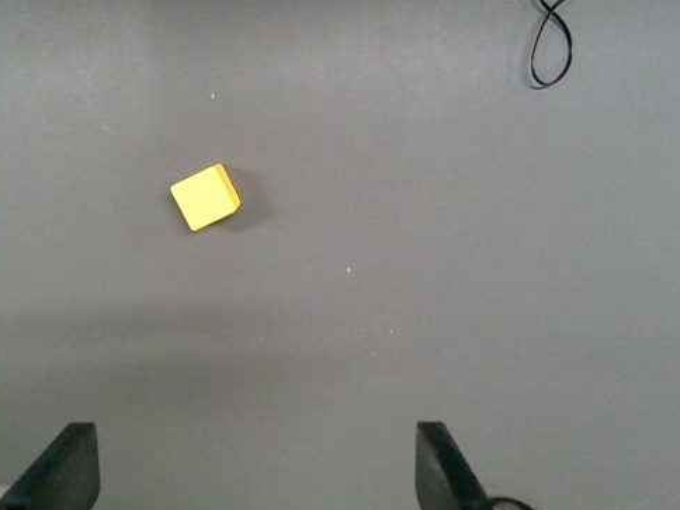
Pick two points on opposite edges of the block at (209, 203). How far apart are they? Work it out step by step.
Real span: about 5.1 cm
Edge pixels: (195, 174), (218, 221)
Span in pixels = sqrt((218 - 195)^2 + (221 - 174)^2) = 52 px
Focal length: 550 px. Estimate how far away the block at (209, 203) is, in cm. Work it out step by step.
Depth = focal length * real span / span in pixels = 550 * 5.1 / 52 = 53.9 cm
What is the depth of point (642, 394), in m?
0.618
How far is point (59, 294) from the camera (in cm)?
61.6
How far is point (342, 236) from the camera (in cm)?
59.2
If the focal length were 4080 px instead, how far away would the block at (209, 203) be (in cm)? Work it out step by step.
Depth = focal length * real span / span in pixels = 4080 * 5.1 / 52 = 400.2 cm
